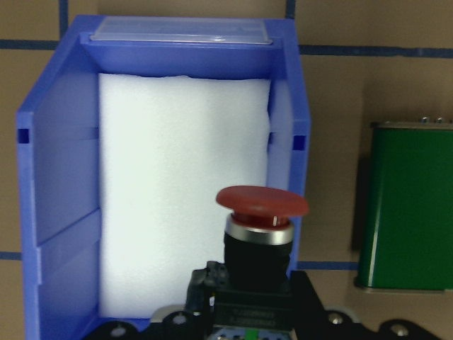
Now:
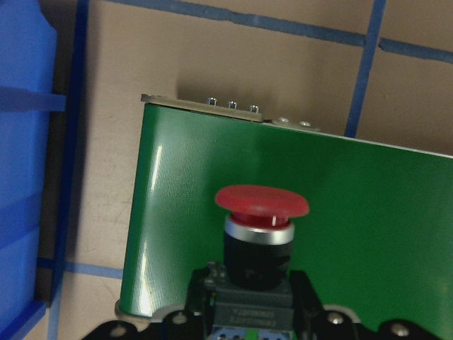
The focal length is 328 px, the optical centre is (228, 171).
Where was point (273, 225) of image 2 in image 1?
moved
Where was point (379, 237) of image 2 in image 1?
out of view
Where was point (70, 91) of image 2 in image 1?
hidden
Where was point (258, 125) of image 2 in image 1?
out of view
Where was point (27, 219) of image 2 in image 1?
hidden
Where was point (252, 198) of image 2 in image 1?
moved
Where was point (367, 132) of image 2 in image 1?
out of view
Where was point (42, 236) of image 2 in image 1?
hidden
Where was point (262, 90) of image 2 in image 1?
[429, 105]
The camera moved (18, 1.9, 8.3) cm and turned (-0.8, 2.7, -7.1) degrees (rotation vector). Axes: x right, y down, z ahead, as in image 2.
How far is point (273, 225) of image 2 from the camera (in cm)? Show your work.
In image 1: it moved, so can't triangulate
Estimated depth ≈ 14.8 cm
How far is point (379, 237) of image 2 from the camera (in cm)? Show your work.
In image 1: out of view, so can't triangulate
Estimated depth ≈ 23.3 cm
